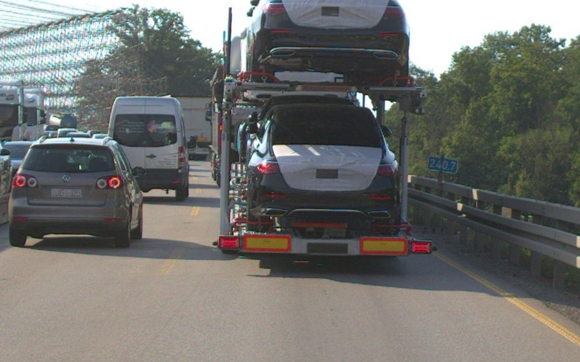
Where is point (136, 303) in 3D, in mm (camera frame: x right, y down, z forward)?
(-1425, 1129, 18167)

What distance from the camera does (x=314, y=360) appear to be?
13.7 m

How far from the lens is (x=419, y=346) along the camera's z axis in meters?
14.7

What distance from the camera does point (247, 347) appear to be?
14.6 meters

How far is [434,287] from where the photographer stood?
69.4 feet

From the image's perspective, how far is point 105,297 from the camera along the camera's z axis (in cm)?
1882

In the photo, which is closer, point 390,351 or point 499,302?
point 390,351

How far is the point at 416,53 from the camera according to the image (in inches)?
887

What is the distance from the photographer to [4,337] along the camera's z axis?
1502 cm

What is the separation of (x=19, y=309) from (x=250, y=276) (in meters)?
5.03

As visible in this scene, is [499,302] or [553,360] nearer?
[553,360]

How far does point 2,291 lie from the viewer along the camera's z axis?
19.4 m

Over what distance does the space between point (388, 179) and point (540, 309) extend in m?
4.51

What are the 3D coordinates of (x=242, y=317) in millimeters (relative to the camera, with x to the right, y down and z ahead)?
(-414, 1179, 17033)

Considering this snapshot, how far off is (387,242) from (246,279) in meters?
1.79

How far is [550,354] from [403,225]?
8722 millimetres

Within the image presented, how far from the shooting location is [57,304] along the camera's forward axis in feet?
58.8

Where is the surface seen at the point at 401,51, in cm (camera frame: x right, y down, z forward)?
(130, -149, 2251)

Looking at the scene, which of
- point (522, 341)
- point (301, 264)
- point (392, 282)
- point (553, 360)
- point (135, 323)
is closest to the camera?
point (553, 360)

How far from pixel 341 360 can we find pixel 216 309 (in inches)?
166

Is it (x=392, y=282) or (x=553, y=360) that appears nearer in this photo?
(x=553, y=360)

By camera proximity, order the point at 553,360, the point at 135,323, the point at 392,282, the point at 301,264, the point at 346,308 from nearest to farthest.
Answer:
1. the point at 553,360
2. the point at 135,323
3. the point at 346,308
4. the point at 392,282
5. the point at 301,264

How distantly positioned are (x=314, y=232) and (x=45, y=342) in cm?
880
